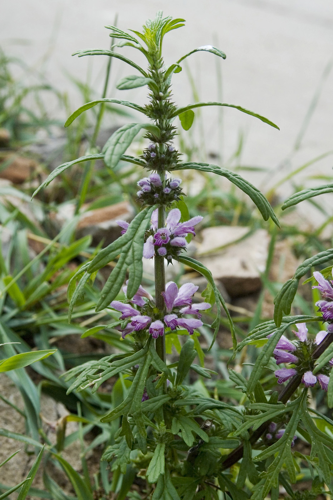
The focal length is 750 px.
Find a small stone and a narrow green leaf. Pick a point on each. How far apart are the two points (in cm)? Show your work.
Small stone: pixel (235, 257), depth ~ 84.1 cm
Narrow green leaf: pixel (228, 105), depth ~ 36.9 cm
Offset in the image plane ~ 9.2 cm
Depth offset = 84.1 - 36.9 = 47.2 cm
Total distance = sqrt(offset in the image plane**2 + depth offset**2) = sqrt(9.2**2 + 47.2**2) = 48.1 cm
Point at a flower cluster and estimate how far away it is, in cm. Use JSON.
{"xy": [155, 316], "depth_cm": 42.1}
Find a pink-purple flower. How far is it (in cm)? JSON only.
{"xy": [169, 234], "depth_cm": 40.1}
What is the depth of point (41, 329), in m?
0.657
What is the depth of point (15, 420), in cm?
57.7
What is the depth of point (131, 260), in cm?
36.0
